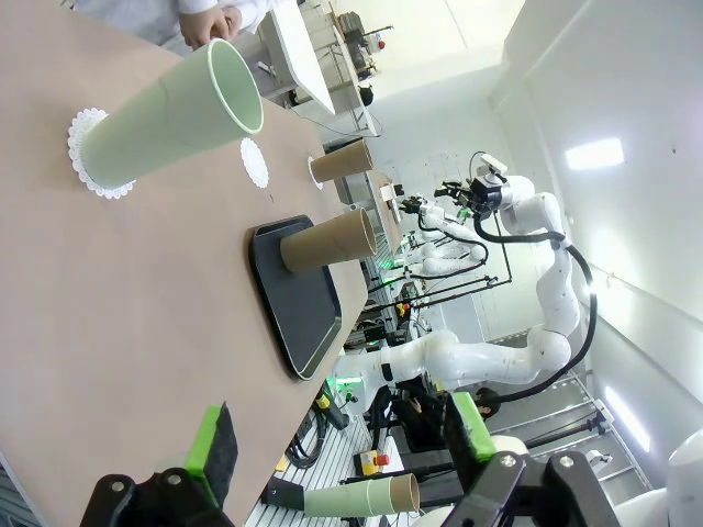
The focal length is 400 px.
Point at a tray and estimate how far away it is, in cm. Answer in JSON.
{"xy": [301, 301], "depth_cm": 77.5}
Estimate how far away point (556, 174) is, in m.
3.65
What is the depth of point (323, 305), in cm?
90.5
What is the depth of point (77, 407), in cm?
23.2
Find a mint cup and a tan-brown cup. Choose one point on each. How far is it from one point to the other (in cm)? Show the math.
Mint cup: pixel (201, 107), depth ~ 25.8 cm
Tan-brown cup: pixel (345, 238), depth ~ 64.8 cm
Difference across the image ~ 12.3 cm
Depth difference = 64.8 - 25.8 = 39.0 cm
Distance = sqrt(difference across the image**2 + depth difference**2) = sqrt(12.3**2 + 39.0**2) = 40.9 cm
